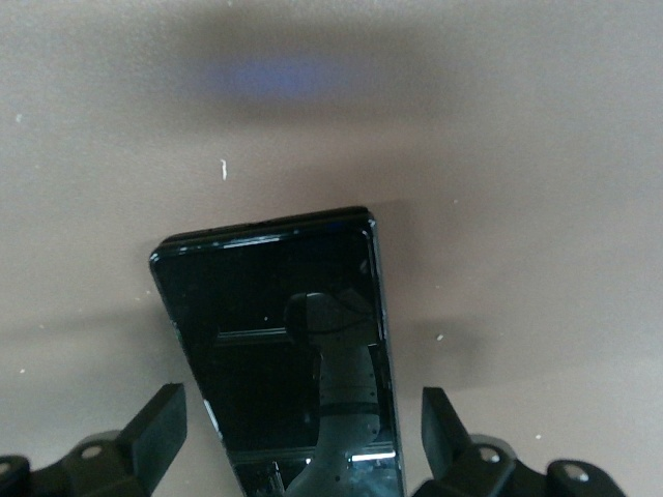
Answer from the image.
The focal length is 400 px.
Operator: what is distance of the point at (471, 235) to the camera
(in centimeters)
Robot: 13.5 cm.
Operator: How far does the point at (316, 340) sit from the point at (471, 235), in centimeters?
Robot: 6.4 cm.
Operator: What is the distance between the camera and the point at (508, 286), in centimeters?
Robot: 14.5 cm.
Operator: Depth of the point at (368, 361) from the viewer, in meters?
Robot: 0.143 m.
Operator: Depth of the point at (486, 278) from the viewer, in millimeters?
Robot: 143 mm.
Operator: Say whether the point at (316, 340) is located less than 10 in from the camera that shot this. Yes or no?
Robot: Yes.
